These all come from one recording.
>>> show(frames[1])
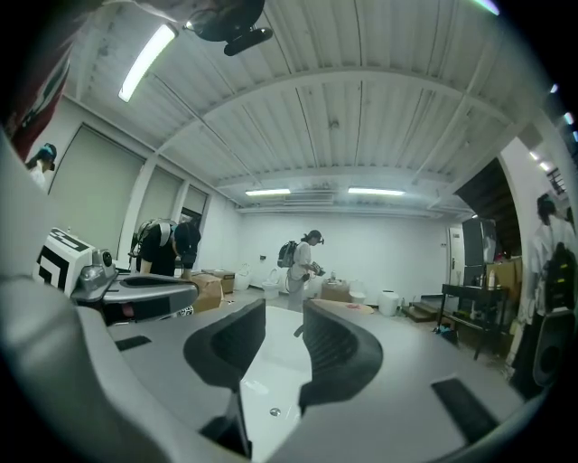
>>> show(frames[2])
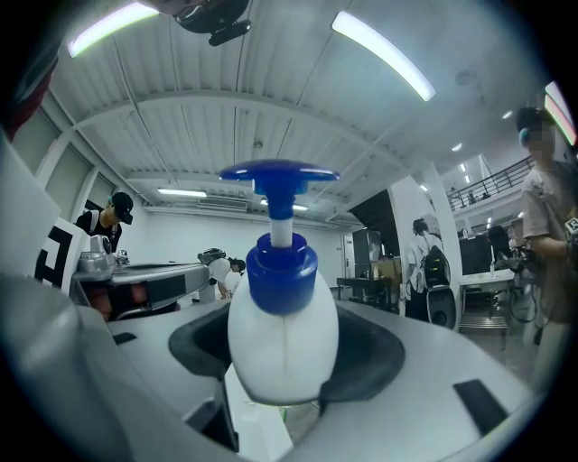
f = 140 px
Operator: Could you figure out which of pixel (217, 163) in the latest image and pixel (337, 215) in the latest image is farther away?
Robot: pixel (337, 215) in the latest image
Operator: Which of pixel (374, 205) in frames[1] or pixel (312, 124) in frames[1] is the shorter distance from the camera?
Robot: pixel (312, 124) in frames[1]
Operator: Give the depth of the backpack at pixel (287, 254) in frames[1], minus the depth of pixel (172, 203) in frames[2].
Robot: -92 cm
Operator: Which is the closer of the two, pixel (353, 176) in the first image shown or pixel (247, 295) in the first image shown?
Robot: pixel (353, 176) in the first image shown
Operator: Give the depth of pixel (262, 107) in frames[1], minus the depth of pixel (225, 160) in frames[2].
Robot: -73 cm
